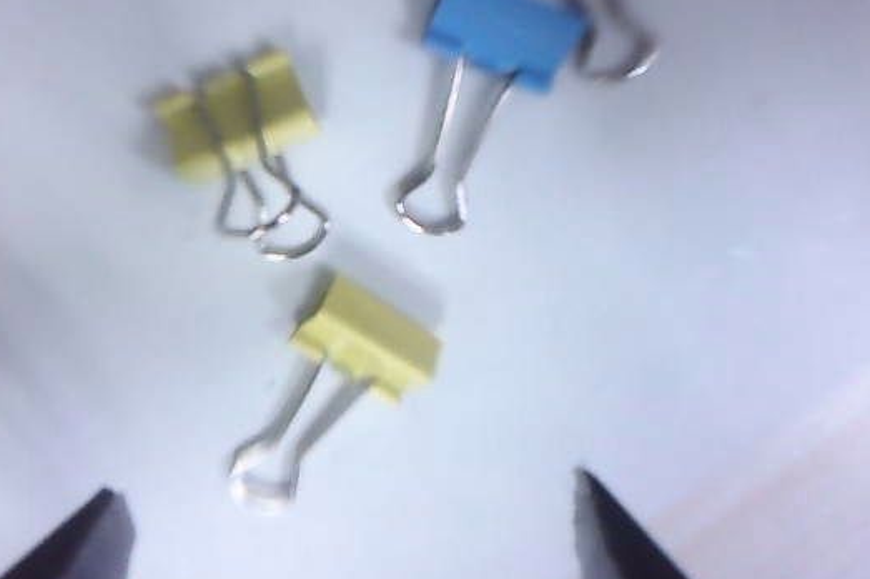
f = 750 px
[request] Must the end effector translate rightward to align with the blue clip at pixel (509, 32)? (Y/N)
[reply] Y
[request] Advance the TCP 11 centimeters along its approach direction: would it remain short of the blue clip at pixel (509, 32)? (Y/N)
[reply] N
[request] Tell me whether the jaws would still fall short of the yellow clip at pixel (383, 355) once pushed 3.4 centimeters along their axis. (Y/N)
[reply] Y
[request] To have my jaws aim straight at the blue clip at pixel (509, 32), which way in my camera view: up or down?
[reply] The answer is up.
